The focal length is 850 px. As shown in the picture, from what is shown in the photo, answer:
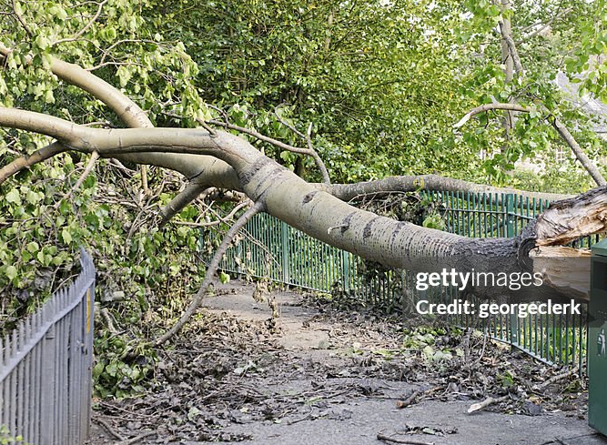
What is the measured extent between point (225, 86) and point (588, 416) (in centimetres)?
1076

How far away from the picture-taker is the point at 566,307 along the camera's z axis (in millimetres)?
8587

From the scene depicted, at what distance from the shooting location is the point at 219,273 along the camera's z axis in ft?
36.7

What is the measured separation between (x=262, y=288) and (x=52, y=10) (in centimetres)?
425

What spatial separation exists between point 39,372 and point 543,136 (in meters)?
5.21

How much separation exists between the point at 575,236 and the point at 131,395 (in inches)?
207

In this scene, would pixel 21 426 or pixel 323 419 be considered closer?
pixel 21 426

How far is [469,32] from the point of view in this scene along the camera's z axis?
28.6ft

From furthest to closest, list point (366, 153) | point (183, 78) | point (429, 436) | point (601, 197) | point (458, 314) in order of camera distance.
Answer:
1. point (366, 153)
2. point (458, 314)
3. point (183, 78)
4. point (429, 436)
5. point (601, 197)

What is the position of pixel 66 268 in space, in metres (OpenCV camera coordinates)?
(-2.22, 0.42, 8.04)

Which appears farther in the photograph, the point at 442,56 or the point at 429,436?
the point at 442,56

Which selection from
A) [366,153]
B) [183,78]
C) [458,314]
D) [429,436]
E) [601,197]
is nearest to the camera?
[601,197]

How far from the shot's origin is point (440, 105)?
17.5 m

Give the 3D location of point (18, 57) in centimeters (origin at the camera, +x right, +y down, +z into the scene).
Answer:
(-253, -146, 750)

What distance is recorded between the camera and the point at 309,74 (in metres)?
16.1

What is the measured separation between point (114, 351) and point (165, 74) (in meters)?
3.03

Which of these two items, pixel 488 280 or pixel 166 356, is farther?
pixel 166 356

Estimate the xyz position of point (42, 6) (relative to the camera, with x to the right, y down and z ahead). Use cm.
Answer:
(-249, -205, 801)

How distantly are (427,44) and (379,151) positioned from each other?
2593mm

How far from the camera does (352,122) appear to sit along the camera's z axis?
16289 mm

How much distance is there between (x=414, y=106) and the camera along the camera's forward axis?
1712 cm

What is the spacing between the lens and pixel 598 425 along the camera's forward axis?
21.4 ft

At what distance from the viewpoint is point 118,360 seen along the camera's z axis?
787 cm
